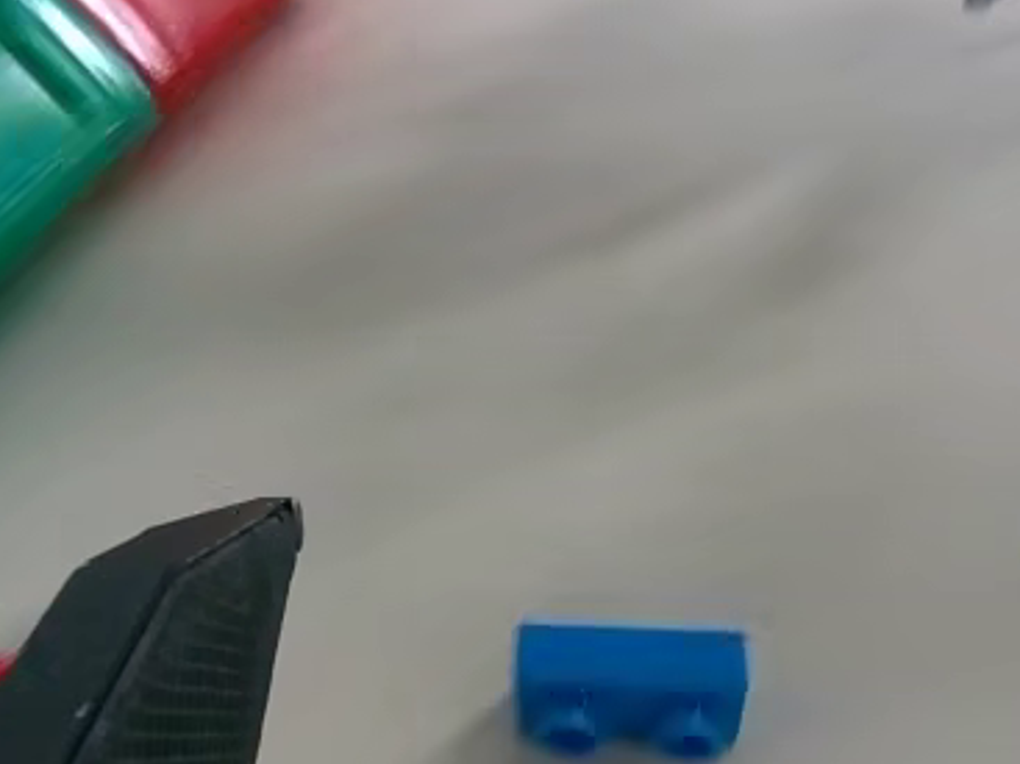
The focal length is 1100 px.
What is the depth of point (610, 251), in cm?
23.9
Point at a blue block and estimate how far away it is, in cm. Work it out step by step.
Location: (629, 687)
Edges: (512, 684), (745, 697)
Size in the image = √((745 − 512)² + (697 − 684)²) = 233 px
Physical size ≈ 3.4 cm
Depth = focal length × physical size / size in the image = 1100 × 3.4 / 233 = 16.1 cm
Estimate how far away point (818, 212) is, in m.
0.246
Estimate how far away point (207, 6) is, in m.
0.264
